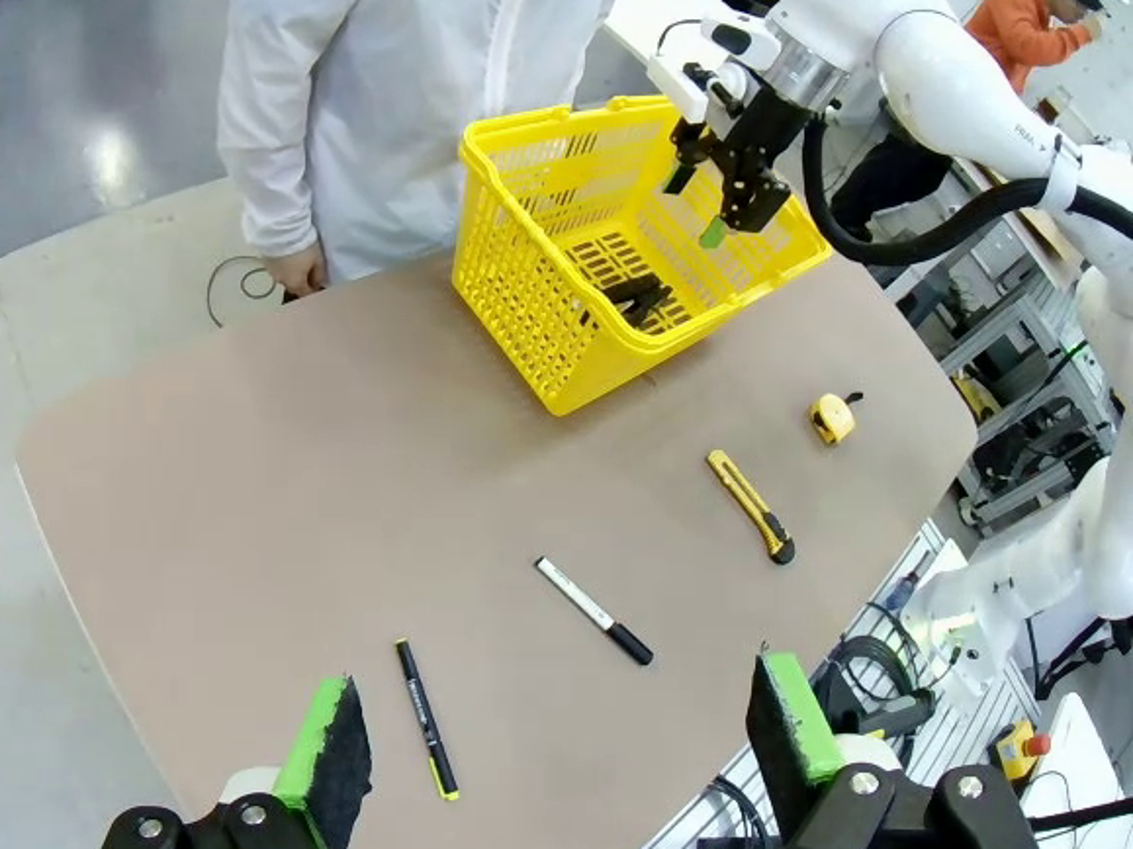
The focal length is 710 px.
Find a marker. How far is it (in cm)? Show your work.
Pixel: (617, 632)
Opposite edges: (536, 560), (650, 662)
Size in pixels = √((650 − 536)² + (662 − 560)²) = 153 px
Actual size ≈ 13.9 cm
Distance from the camera = focal length × actual size / size in pixels = 710 × 13.9 / 153 = 64.5 cm
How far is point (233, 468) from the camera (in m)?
0.57
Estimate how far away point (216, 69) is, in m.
2.01
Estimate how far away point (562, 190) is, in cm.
72.0
